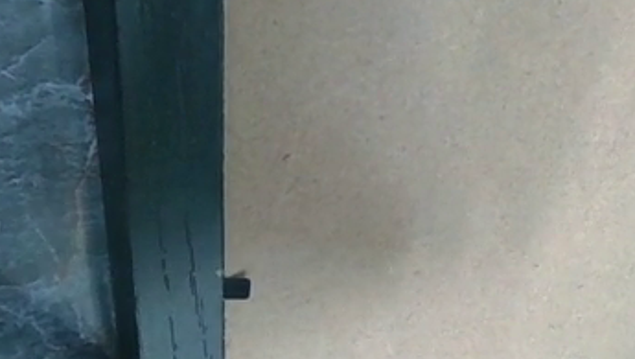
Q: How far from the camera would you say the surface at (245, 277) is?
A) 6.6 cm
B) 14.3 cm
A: B) 14.3 cm
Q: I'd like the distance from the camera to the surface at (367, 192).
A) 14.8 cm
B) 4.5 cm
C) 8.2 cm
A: A) 14.8 cm
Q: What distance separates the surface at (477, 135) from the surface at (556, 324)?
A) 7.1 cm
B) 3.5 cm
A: A) 7.1 cm
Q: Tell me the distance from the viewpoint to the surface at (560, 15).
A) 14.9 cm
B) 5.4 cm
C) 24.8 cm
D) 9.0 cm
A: A) 14.9 cm
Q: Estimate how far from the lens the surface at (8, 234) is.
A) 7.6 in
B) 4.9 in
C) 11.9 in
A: B) 4.9 in
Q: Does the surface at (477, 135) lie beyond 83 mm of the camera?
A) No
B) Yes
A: B) Yes
